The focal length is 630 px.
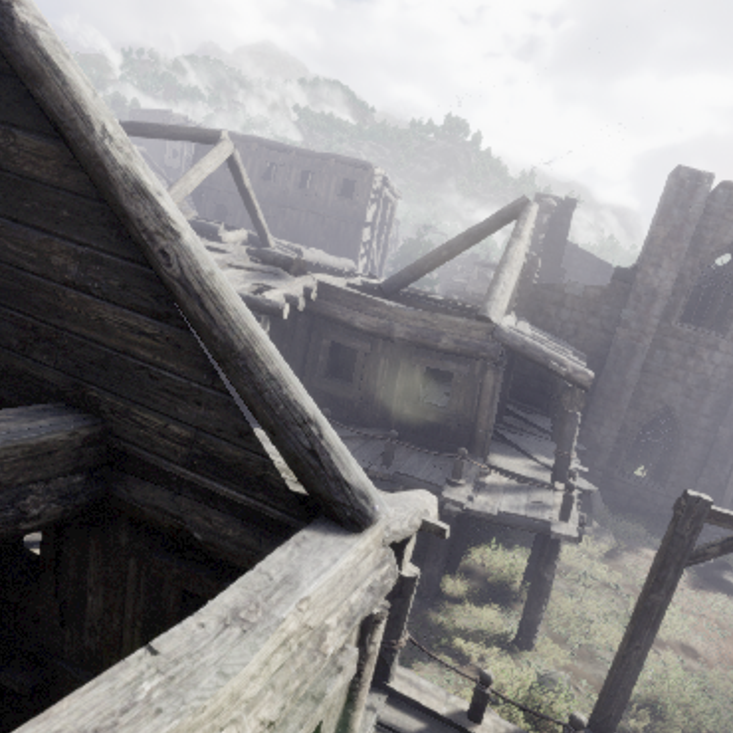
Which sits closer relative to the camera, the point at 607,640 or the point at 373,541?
the point at 373,541

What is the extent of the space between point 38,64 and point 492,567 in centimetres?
1411

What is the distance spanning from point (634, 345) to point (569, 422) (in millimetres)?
10970

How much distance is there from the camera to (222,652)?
2907mm

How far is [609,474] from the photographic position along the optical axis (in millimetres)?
24469

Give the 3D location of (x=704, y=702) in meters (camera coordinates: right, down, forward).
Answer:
(6.68, 6.63, 11.51)

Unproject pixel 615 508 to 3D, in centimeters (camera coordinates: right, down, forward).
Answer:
(974, 562, 2408)

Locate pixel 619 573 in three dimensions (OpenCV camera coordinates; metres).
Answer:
(6.91, 5.69, 16.53)

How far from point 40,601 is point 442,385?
59.7 ft

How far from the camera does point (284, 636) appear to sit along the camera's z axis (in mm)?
3346

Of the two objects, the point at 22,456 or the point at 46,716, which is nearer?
the point at 46,716

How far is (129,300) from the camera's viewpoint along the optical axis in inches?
204

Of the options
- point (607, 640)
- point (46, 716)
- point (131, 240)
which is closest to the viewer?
point (46, 716)

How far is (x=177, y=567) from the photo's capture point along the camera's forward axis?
17.2ft

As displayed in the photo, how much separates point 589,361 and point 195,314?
2190cm

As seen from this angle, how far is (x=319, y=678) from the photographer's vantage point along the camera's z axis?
13.9ft

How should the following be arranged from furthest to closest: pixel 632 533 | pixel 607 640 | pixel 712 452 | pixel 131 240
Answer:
pixel 712 452 > pixel 632 533 > pixel 607 640 > pixel 131 240

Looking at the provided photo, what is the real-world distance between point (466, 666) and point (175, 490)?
782 centimetres

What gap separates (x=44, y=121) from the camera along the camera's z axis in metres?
5.40

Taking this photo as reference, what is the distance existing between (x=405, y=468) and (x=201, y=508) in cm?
845

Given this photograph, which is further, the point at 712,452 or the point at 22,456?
the point at 712,452

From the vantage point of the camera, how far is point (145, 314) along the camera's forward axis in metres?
5.13

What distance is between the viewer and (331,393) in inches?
615
